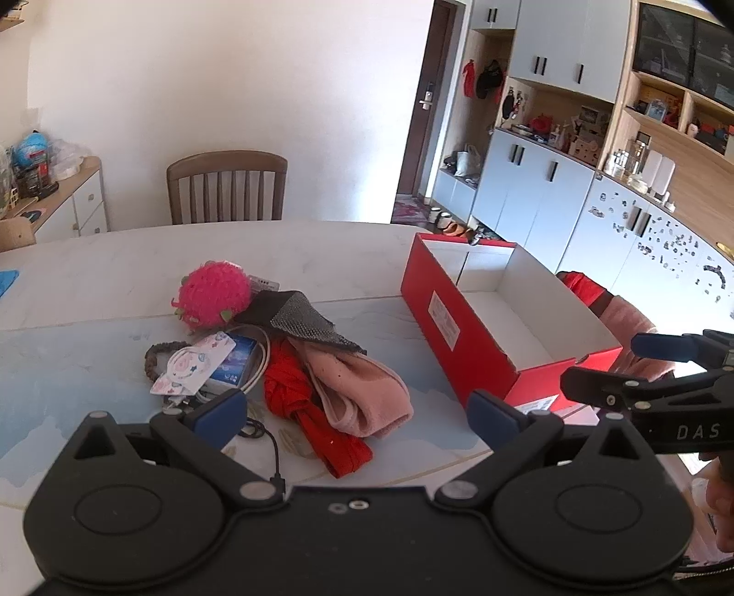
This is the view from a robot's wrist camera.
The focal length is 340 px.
Find which of the shoebox at pixel (464, 339) and point (547, 334) lies farther from the camera. That's point (547, 334).
From the viewpoint of this shot, is point (314, 36) under 600 millimetres away? Return a boolean. False
Can you tell me which is farther away, point (388, 408) or point (86, 164)? Point (86, 164) is the farther one.
Give me the range from the camera to point (478, 45). Estimated at 2253 millimetres.
At what distance from the camera does point (390, 86) appear? 1161 millimetres or so.
Could you tell me how far apart point (547, 334) and the shoebox at pixel (464, 339) really are? That's roughly 203 millimetres.
What distance is point (133, 150) from the camera at? About 961 millimetres.
